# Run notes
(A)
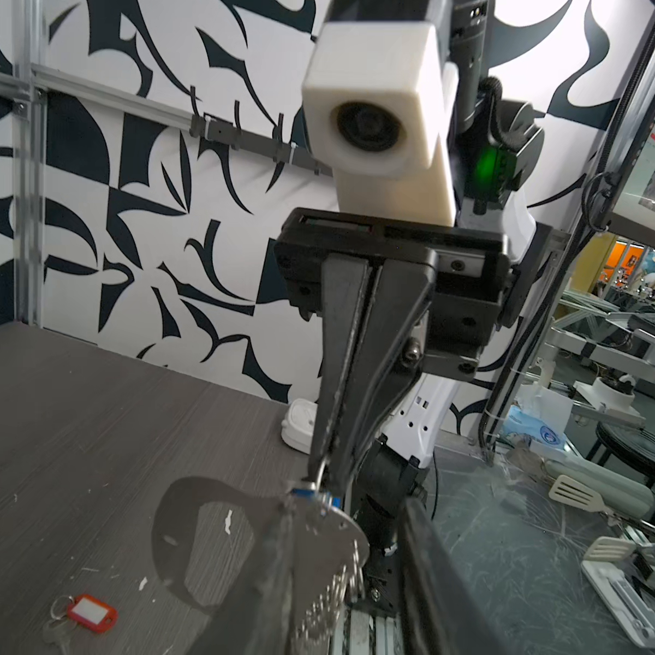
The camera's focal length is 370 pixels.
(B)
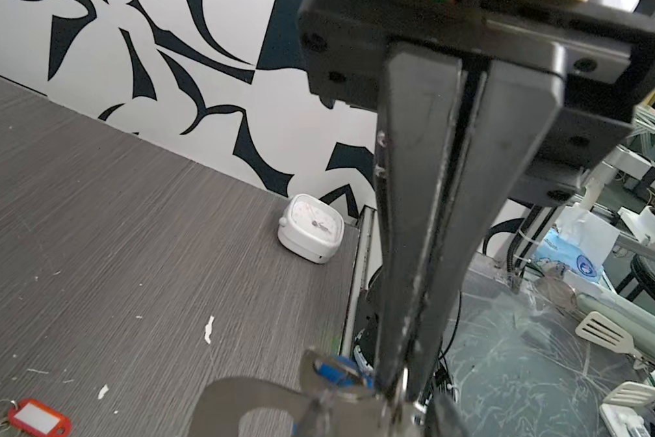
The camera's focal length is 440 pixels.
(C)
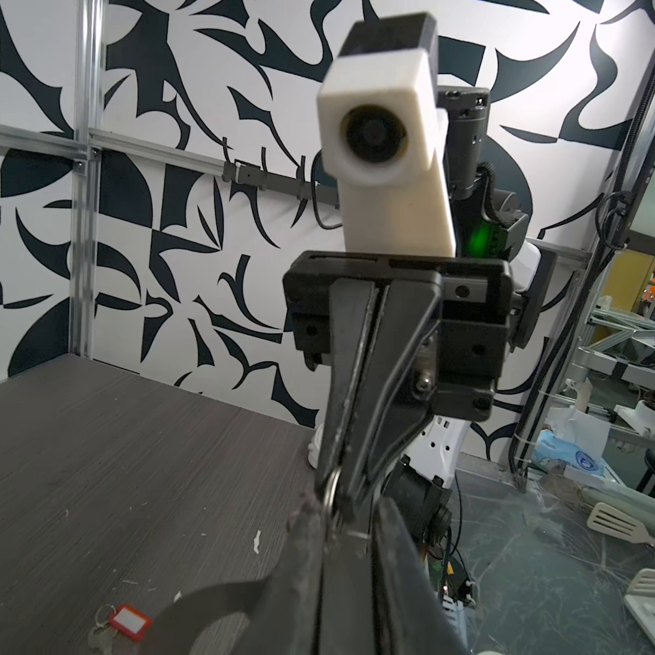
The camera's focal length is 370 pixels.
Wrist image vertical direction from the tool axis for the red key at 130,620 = down
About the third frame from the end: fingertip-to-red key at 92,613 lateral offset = 243 mm left
